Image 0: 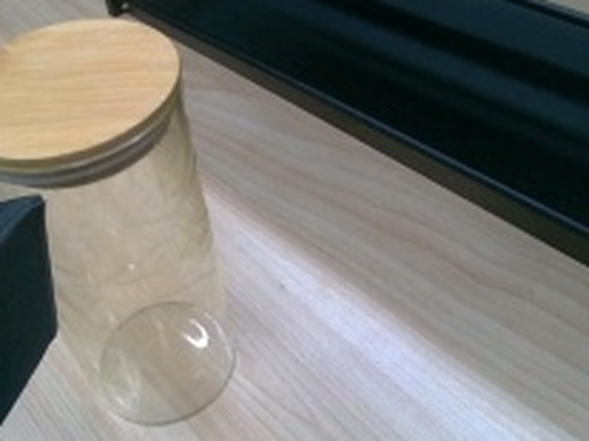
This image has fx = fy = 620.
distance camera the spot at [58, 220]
16.8 cm

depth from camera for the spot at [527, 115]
36.4 cm

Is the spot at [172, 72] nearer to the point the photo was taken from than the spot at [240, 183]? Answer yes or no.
Yes

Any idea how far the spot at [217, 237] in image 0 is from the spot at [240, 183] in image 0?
4.2 cm

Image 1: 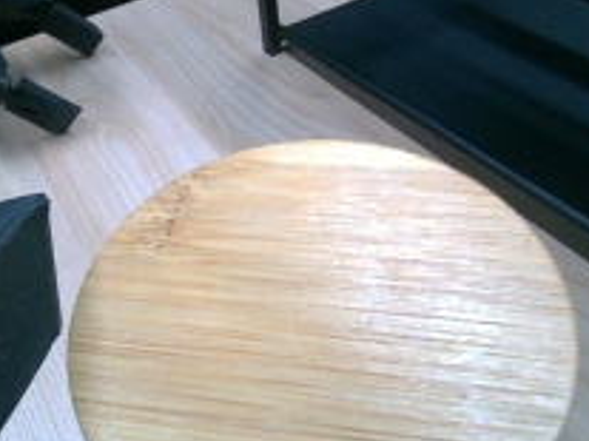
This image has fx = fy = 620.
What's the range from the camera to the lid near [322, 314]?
8.4 cm

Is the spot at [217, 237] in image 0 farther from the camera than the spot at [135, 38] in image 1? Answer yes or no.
No

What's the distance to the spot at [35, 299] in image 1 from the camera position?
8.7 cm

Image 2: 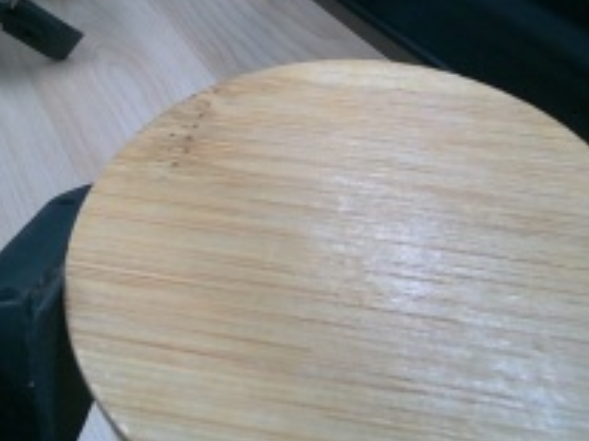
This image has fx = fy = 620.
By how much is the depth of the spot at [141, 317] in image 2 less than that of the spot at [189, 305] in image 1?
2.5 cm

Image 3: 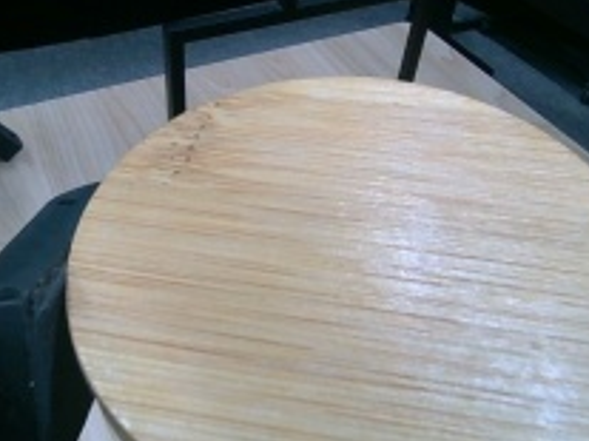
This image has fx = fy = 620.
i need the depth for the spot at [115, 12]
148.7 cm

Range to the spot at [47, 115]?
50.3 cm

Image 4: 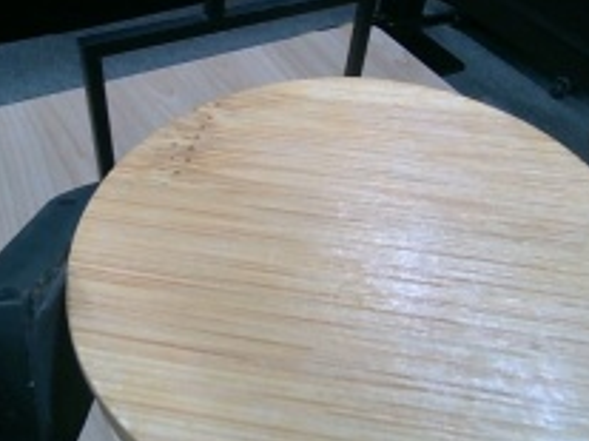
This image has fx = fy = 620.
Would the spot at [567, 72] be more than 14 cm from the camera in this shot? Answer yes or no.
Yes

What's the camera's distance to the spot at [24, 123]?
48.5 cm

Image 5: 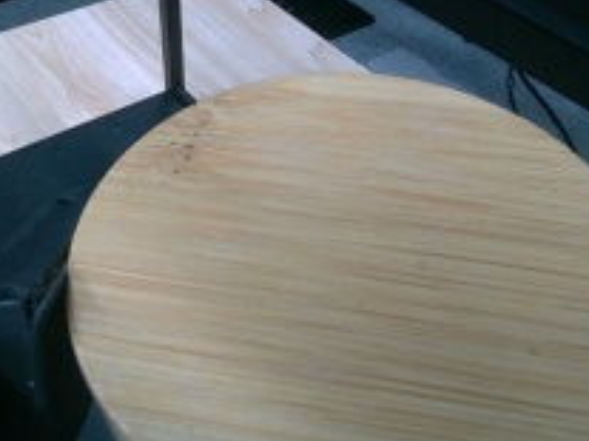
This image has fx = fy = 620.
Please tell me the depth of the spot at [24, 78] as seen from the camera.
42.4 cm

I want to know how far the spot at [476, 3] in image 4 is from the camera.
33.9 cm

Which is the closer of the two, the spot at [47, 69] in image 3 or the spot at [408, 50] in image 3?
The spot at [408, 50] in image 3

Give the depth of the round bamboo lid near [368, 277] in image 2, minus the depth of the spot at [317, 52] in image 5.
-41.2 cm

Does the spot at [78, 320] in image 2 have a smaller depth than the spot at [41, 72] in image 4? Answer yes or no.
Yes

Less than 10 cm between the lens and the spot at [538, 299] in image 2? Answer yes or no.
Yes

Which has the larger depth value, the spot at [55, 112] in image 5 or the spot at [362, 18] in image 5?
The spot at [362, 18] in image 5

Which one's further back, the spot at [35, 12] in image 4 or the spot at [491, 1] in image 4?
The spot at [35, 12] in image 4

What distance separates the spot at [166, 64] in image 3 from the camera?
37.2 cm

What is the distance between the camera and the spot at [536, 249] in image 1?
9.0 cm

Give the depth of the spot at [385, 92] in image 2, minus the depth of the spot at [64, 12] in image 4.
-135.2 cm

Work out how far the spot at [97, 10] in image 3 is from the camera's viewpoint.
146.1 cm

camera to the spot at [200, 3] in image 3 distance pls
158.7 cm

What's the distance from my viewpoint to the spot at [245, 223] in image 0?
34.0 cm

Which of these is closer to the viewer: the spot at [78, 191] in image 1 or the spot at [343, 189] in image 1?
The spot at [343, 189] in image 1

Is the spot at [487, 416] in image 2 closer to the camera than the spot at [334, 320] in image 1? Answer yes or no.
Yes

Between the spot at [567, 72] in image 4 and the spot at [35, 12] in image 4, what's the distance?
138.8 cm

